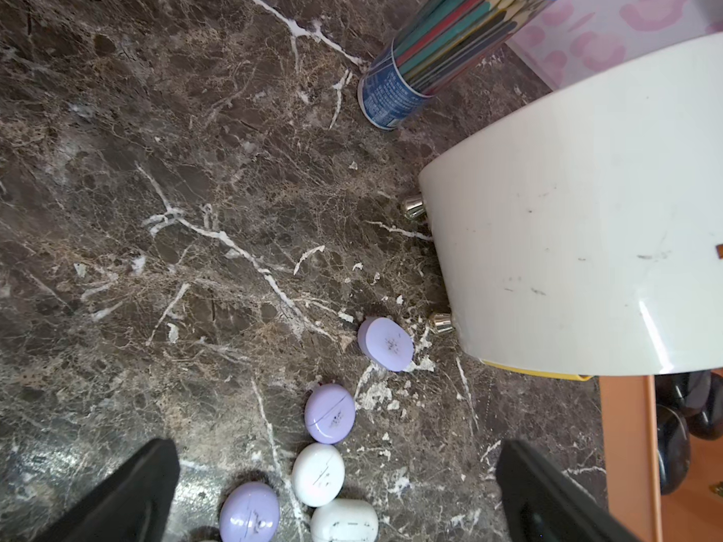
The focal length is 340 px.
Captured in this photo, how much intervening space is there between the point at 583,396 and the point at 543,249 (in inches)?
15.39

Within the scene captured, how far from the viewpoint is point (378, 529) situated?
13.97 inches

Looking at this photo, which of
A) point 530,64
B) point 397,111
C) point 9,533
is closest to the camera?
point 9,533

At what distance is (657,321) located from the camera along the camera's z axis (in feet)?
0.675

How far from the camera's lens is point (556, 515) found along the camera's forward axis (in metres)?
0.079

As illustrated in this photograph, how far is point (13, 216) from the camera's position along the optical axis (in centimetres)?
23.3

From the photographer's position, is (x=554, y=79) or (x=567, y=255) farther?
(x=554, y=79)

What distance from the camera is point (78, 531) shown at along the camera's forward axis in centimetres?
6.1

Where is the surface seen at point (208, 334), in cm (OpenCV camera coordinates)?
(-13.4, 5.2, 29.1)

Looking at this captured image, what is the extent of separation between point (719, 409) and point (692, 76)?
0.773 feet

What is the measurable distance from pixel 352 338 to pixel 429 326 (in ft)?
0.322

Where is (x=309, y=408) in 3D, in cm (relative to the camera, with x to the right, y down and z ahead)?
(-4.9, 11.7, 31.4)

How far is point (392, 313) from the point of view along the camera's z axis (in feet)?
1.245

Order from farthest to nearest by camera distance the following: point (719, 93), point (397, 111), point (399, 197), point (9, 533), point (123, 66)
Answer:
1. point (399, 197)
2. point (397, 111)
3. point (123, 66)
4. point (9, 533)
5. point (719, 93)

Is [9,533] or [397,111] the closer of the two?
[9,533]

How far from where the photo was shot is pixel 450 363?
0.411 m

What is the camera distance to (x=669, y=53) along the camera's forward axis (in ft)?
0.642

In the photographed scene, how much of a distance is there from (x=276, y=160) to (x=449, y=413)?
0.323 metres

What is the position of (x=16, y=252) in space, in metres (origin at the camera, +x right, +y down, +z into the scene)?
(-0.253, -0.013, 0.233)

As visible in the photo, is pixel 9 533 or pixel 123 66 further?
pixel 123 66

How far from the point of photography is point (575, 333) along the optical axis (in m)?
0.229

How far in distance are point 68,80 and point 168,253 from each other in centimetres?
14.9

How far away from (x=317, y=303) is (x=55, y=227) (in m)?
0.220
